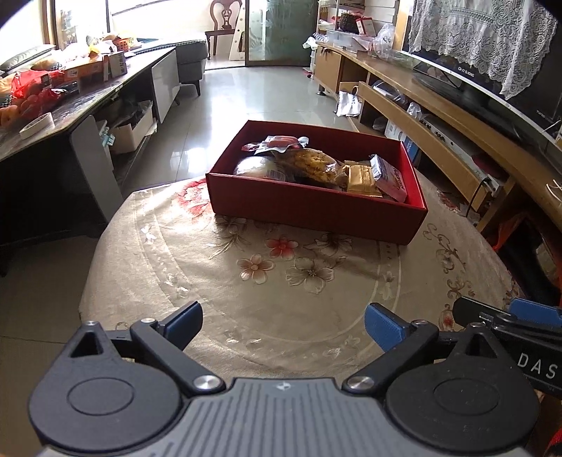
* **depth reading for the spot at pixel column 255, row 104 (m):** 1.358
* **viewer distance to the spot at pixel column 457, row 118 (m):** 0.444
* **true distance the spot at pixel column 457, row 118 to the spot at pixel column 328, row 190 (m):** 0.435
* **the spot at pixel column 255, row 104 to the spot at pixel column 402, row 315 dist (m):** 1.435
